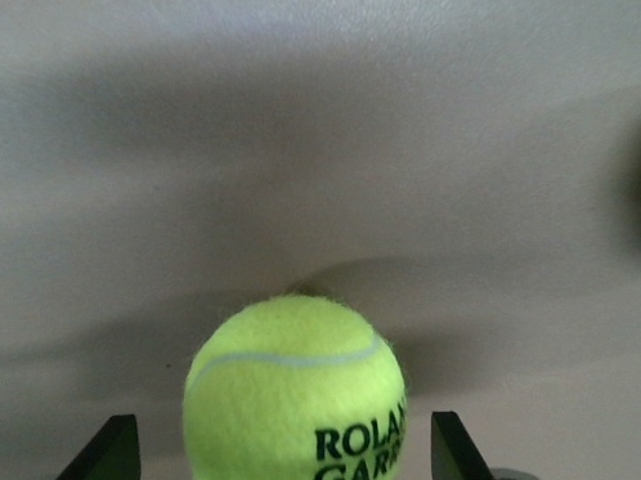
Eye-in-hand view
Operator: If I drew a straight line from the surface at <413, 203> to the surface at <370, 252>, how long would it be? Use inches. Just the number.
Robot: 0.9
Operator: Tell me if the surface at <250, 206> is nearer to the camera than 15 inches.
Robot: Yep
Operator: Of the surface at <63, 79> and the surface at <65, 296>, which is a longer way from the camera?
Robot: surface at <65, 296>
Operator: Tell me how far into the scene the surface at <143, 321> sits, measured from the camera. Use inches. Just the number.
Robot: 7.0
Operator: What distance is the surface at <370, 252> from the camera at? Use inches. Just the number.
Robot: 6.7
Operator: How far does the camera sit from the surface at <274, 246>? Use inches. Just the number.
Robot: 6.6
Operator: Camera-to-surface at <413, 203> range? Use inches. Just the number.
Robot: 6.4
